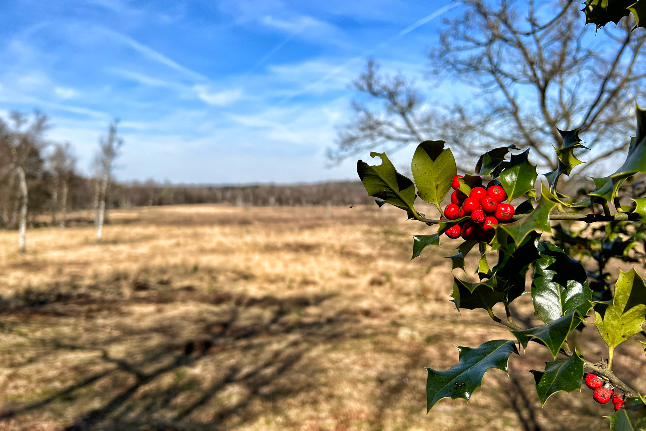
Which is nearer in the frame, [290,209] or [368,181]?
[368,181]

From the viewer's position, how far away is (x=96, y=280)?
38.1 feet

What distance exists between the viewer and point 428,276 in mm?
10742

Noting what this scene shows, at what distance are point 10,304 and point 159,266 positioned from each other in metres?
4.72

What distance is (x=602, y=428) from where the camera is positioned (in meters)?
4.09

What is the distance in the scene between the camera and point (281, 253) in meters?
15.4

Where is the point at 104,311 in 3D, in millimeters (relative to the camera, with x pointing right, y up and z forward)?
(-5125, -2258, 8547)

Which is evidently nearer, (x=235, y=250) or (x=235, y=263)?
(x=235, y=263)

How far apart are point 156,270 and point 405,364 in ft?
33.3

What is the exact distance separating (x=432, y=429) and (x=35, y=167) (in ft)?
88.6

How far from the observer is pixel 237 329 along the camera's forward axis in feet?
24.8

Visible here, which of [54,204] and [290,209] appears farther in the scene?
[290,209]

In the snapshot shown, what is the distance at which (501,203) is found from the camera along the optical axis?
2.02 ft

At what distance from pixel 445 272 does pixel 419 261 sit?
0.81 metres

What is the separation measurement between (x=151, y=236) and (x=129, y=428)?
19481 mm

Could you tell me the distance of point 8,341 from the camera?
6484 millimetres

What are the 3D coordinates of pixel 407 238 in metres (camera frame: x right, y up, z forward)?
(1.69, -0.46, 7.34)

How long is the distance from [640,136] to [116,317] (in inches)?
377

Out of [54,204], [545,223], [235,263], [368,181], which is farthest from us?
[54,204]

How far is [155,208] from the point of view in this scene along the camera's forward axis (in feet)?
170

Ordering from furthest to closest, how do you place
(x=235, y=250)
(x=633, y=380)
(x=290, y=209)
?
(x=290, y=209) → (x=235, y=250) → (x=633, y=380)

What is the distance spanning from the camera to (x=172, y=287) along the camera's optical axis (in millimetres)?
11070

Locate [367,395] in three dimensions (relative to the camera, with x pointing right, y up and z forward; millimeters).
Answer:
(597, -2433, 4938)
